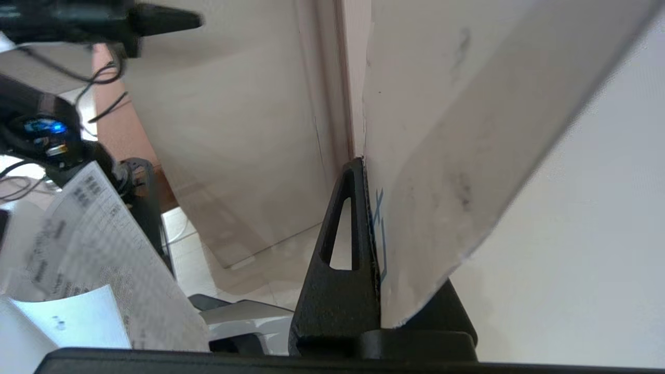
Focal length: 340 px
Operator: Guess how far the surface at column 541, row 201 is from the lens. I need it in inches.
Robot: Approx. 11.6 inches
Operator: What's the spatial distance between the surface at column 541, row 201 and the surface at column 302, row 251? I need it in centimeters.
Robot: Approx. 86.2 centimeters
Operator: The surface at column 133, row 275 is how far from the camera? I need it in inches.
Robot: Approx. 13.3 inches
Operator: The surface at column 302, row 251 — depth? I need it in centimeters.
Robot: Approx. 108.6 centimeters
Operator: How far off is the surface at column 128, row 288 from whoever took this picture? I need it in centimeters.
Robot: Approx. 32.1 centimeters
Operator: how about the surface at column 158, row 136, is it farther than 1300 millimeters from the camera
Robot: No
